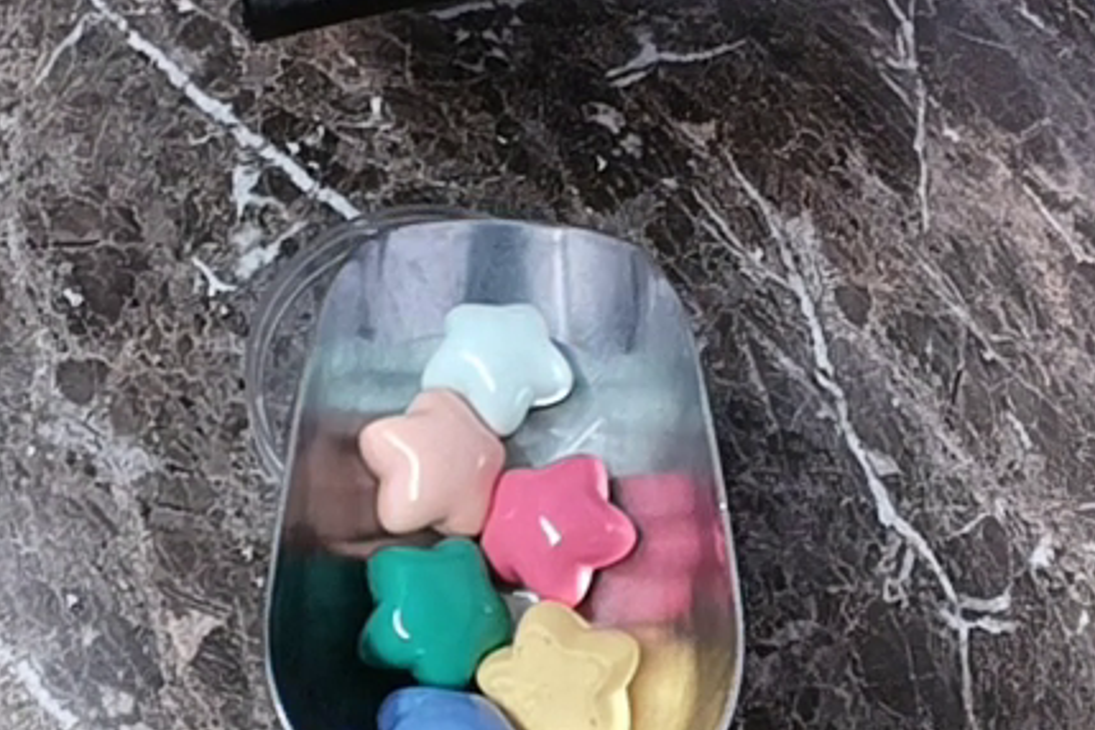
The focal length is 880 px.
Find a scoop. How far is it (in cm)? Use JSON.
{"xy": [636, 409], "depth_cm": 13.4}
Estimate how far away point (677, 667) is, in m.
0.11
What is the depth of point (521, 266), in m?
0.14
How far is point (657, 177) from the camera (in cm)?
29.4
